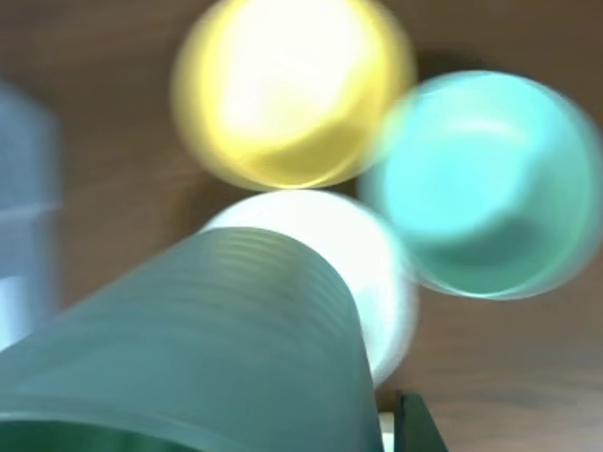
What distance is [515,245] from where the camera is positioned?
29.8 centimetres

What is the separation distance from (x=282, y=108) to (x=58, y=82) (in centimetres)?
15.9

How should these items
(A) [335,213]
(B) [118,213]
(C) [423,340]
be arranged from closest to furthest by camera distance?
(A) [335,213], (C) [423,340], (B) [118,213]

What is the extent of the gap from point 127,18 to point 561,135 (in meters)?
0.29

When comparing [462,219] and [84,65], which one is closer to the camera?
[462,219]

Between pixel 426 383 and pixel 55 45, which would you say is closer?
pixel 426 383

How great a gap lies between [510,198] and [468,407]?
128 millimetres

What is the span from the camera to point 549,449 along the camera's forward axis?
28.7 centimetres

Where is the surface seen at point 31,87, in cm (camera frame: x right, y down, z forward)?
(-18.2, -9.4, 38.1)

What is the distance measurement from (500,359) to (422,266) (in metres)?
0.08

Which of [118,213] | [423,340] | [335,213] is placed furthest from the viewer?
[118,213]

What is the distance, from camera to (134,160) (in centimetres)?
35.9

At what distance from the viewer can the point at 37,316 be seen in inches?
14.16

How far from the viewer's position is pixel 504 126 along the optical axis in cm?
30.6

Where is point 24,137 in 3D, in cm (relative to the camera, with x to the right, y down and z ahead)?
(-18.2, -5.9, 37.3)

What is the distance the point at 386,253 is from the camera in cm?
28.7

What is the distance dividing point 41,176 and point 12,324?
9.8 centimetres

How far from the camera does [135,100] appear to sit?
0.36 m

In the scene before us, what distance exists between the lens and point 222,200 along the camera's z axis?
1.127ft

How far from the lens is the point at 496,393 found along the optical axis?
29.6 cm

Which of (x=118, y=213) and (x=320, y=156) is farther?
(x=118, y=213)

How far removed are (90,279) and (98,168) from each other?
7.3 centimetres

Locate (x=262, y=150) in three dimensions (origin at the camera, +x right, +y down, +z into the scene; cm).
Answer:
(-2.3, -4.7, 33.2)
